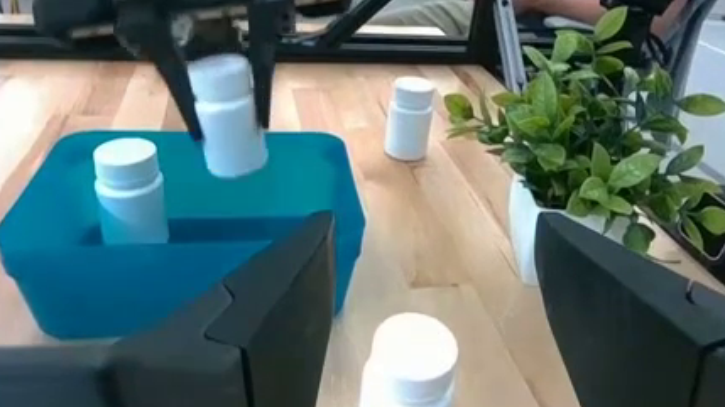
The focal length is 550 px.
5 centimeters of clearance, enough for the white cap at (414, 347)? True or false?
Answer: True
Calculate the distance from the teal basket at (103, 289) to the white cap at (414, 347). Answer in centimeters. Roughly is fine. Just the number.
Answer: 17
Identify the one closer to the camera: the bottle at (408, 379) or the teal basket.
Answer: bottle
